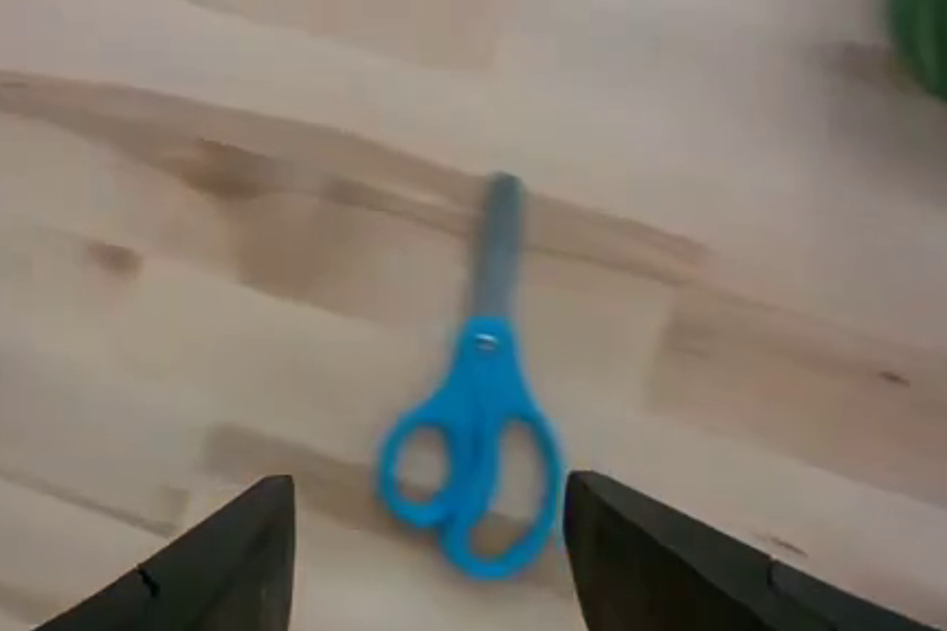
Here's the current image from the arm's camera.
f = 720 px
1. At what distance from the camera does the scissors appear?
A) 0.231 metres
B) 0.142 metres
A
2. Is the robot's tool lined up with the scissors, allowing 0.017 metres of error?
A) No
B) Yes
A
